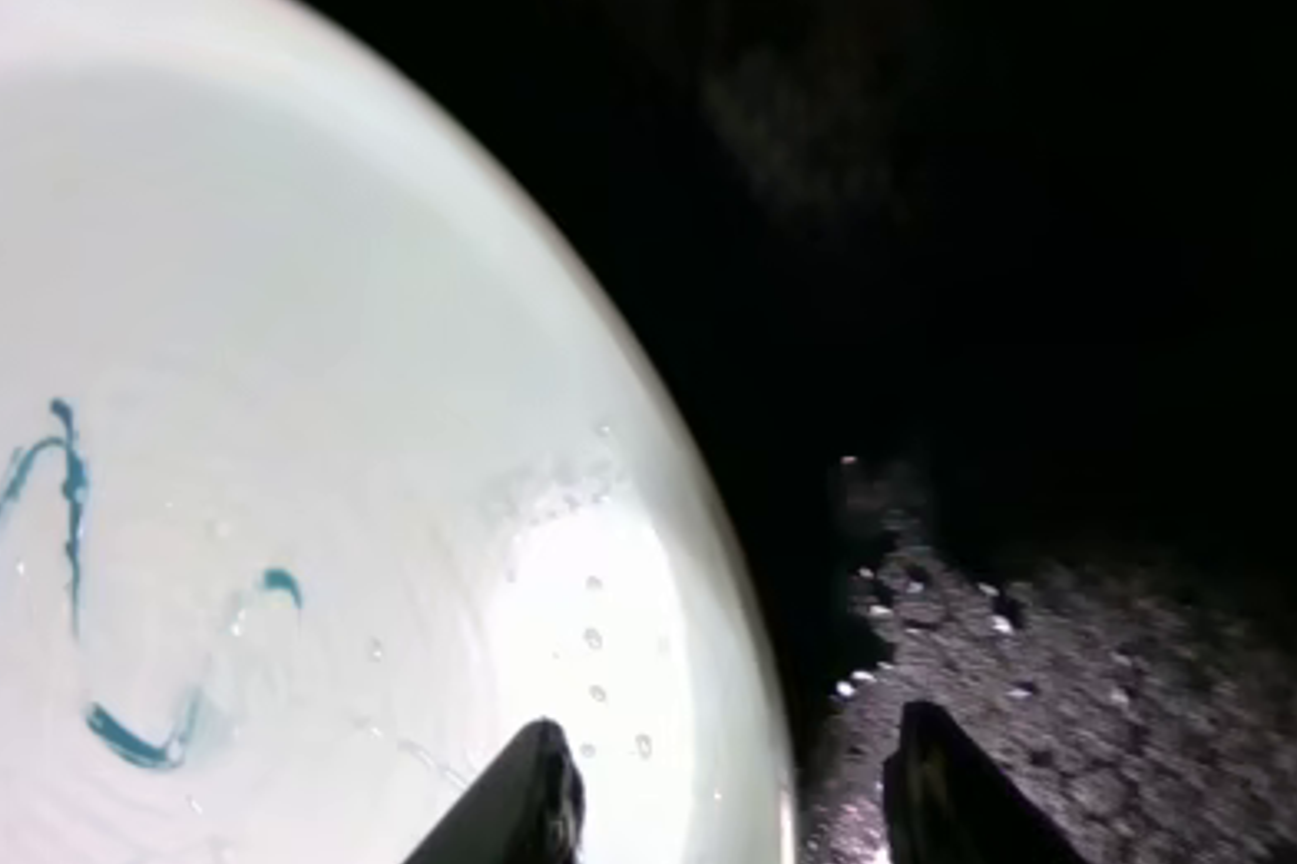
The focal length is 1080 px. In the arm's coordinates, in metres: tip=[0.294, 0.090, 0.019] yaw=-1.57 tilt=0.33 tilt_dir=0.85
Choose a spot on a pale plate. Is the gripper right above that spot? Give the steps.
Pale plate: pixel (190, 498)
Spot straight below the gripper: (753, 694)
Error right in the image ≈ -0.071 m
Error up in the image ≈ 0.016 m
Image right, in the arm's axes = (cos(yaw), sin(yaw)) = (cos(-1.57), sin(-1.57)) = (0.001, -1.000)
Image up, in the arm's axes = (-sin(yaw), cos(yaw)) = (1.000, 0.001)
Move = error right × image right + error up × image up = -0.071 × (0.001, -1.000) + 0.016 × (1.000, 0.001) = (0.016, 0.071) m
Goal = tip + move = (0.294, 0.090) + (0.016, 0.071) = (0.310, 0.161) m
Length of the move = √(0.016² + 0.071²) = 0.073 m
Lined up (within 0.02 m)? 0.073 ≥ 0.02, so no
